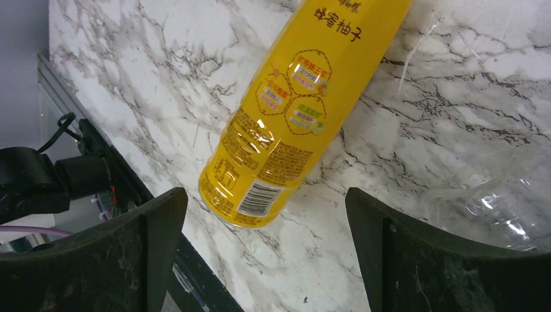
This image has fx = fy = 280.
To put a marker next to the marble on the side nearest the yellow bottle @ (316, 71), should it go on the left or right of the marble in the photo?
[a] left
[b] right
[b] right
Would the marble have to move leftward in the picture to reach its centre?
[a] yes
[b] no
[b] no
